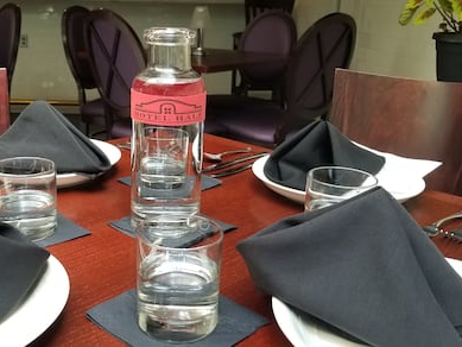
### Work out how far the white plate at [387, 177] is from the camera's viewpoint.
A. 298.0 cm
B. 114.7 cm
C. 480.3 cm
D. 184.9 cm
B

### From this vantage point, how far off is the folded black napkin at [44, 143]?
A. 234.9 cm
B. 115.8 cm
B

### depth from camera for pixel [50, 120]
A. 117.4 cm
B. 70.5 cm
A

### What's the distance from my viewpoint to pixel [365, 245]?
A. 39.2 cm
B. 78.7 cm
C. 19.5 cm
B

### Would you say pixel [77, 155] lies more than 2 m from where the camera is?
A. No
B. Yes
A

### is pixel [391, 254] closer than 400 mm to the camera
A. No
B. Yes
A

